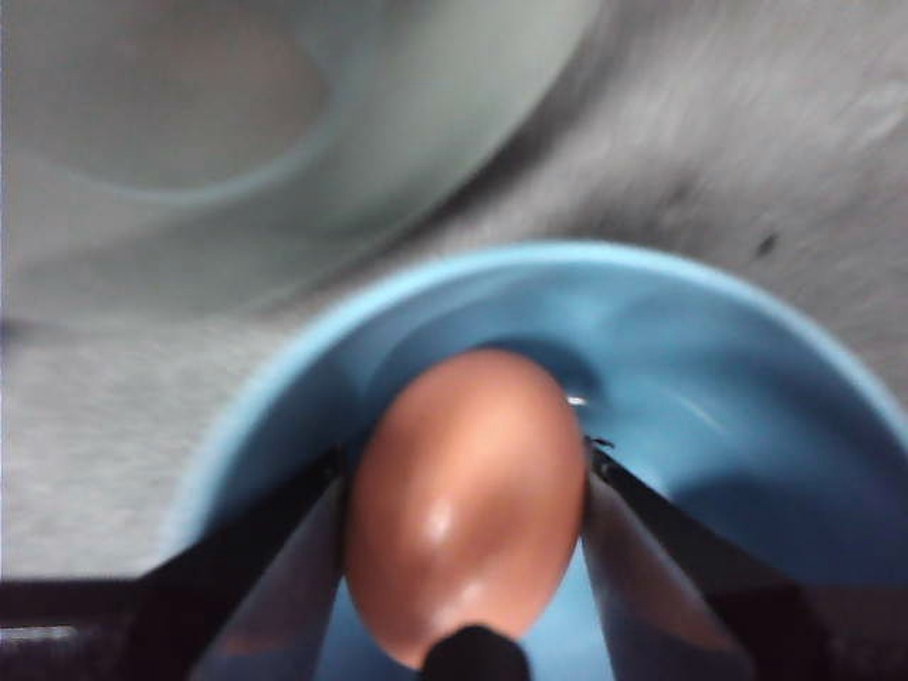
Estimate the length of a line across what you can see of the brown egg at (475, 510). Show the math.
Real size ≈ 4.0 cm
Endpoints: (352, 493), (579, 526)
Size in pixels = √((579 − 352)² + (526 − 493)²) = 229 px
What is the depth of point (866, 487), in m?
0.102
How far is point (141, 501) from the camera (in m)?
0.152
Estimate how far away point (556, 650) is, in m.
0.135
